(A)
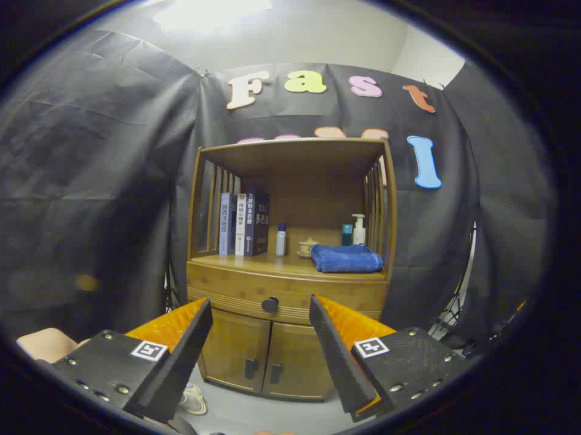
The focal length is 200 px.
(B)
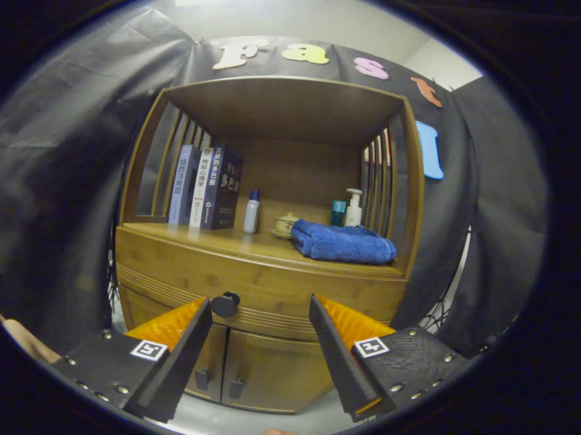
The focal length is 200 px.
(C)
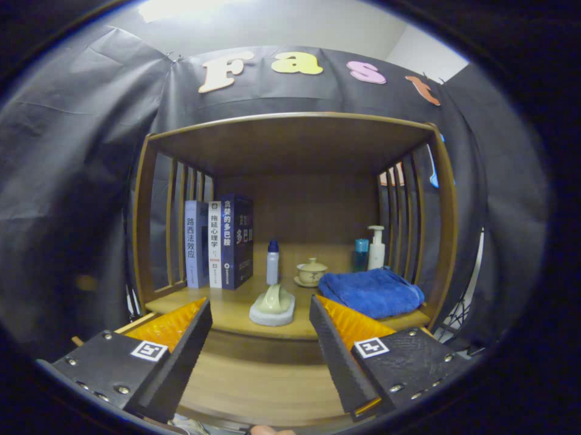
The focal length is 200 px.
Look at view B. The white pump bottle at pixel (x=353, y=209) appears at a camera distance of five hundred thirty-one millimetres.
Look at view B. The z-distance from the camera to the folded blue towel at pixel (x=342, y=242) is three hundred one millimetres.
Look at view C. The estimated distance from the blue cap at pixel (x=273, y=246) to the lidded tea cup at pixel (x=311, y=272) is one hundred twenty-five millimetres.
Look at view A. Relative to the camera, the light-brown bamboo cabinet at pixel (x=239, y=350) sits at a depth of four hundred forty-one millimetres.
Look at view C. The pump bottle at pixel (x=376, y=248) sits four hundred ninety-three millimetres from the camera.
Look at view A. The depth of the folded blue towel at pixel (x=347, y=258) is four hundred sixty-four millimetres.
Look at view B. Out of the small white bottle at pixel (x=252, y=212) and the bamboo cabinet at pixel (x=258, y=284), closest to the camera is the bamboo cabinet.
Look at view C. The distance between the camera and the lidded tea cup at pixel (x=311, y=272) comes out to four hundred sixty-eight millimetres.
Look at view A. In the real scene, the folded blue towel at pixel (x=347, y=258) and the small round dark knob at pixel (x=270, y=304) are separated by two hundred twenty-one millimetres, point to point.
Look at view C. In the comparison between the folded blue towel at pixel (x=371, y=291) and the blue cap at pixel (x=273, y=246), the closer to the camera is the folded blue towel.
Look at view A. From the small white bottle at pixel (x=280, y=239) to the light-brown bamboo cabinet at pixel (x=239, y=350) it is four hundred sixty-three millimetres.
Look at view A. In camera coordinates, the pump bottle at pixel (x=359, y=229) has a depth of six hundred seventy-eight millimetres.
